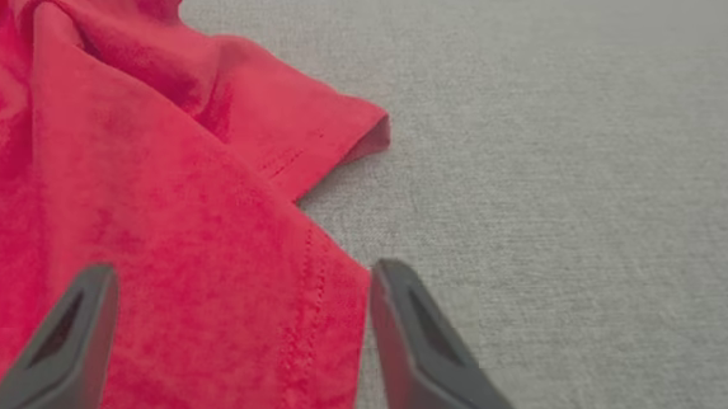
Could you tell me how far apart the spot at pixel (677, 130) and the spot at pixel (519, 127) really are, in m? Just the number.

0.055

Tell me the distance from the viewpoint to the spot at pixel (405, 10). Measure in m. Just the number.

0.287

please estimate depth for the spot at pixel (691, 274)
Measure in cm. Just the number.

18.8

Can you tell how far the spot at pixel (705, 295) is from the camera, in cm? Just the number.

18.4

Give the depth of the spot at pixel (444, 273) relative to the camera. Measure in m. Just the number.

0.175

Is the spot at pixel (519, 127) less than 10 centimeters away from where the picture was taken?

No

